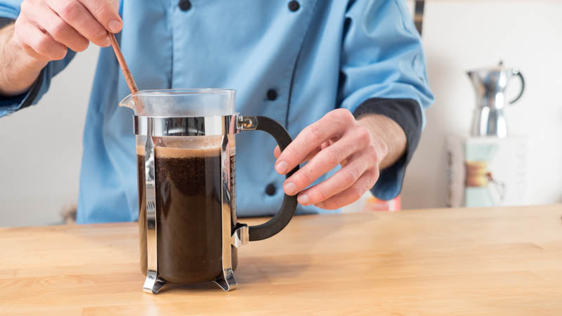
the spot at pixel column 13, row 90 vs the coffee nearer: the coffee
depth at the metal frame: 712 mm
the wooden stirring stick at pixel column 125, row 70 depth: 715 mm
Euclidean the wooden stirring stick at pixel column 125, row 70–the metal frame at pixel column 225, row 186: 140 mm
depth at the spot at pixel column 177, row 210: 699 mm
distance camera to the spot at pixel column 109, row 15: 716 mm
depth of the spot at pixel column 37, row 39: 766 mm
